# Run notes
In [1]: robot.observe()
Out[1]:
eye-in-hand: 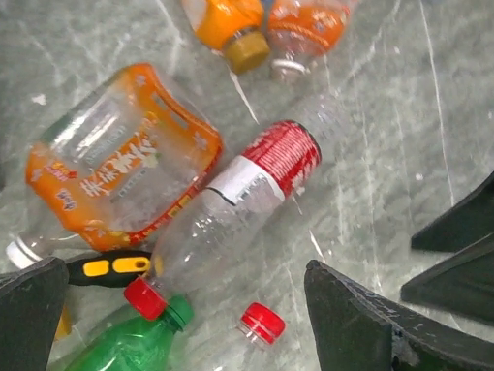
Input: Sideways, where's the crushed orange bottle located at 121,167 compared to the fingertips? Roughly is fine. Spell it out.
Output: Left fifty-nine millimetres
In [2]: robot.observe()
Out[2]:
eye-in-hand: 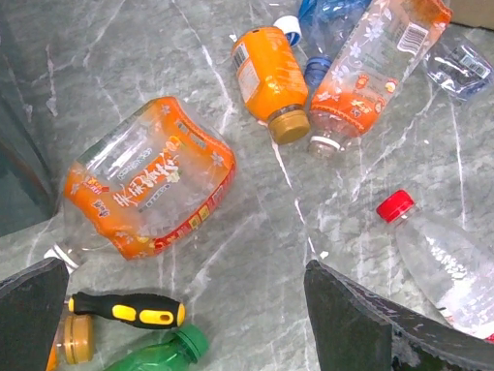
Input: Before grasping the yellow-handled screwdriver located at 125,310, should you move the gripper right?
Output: Nope
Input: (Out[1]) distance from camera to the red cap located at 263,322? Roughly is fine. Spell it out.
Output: Three hundred nine millimetres
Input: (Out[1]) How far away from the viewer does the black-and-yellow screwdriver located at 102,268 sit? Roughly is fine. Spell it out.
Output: Three hundred thirty-six millimetres
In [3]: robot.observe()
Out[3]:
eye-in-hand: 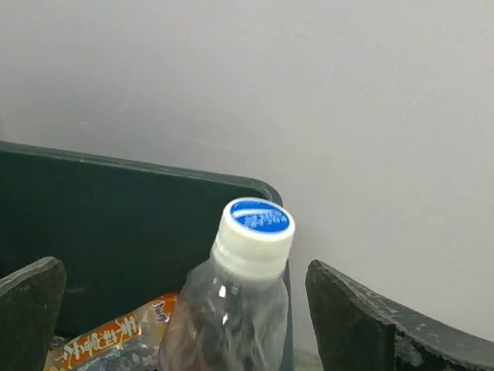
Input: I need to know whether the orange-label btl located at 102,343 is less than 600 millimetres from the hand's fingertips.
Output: Yep
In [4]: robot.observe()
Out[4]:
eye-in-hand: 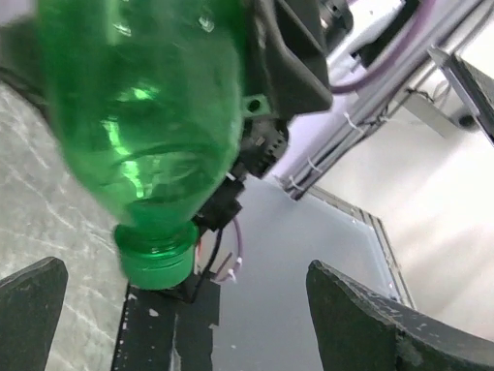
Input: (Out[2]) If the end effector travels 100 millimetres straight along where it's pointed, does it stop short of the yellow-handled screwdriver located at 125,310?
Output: Nope
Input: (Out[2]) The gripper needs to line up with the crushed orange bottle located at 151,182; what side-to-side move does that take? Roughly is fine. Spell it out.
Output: Left forty-one millimetres
